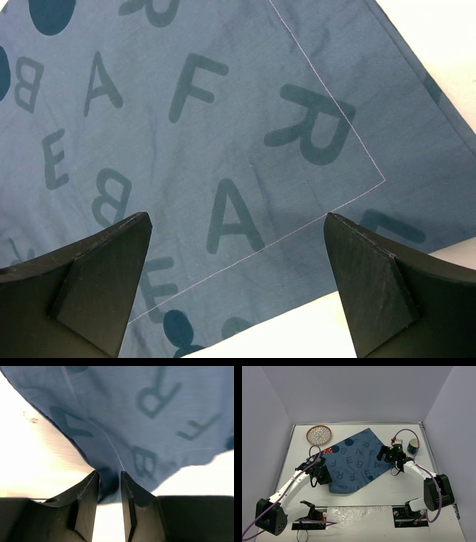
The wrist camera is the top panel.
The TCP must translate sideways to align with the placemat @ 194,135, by 35 millimeters left.
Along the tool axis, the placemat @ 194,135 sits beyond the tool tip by 105 millimeters.
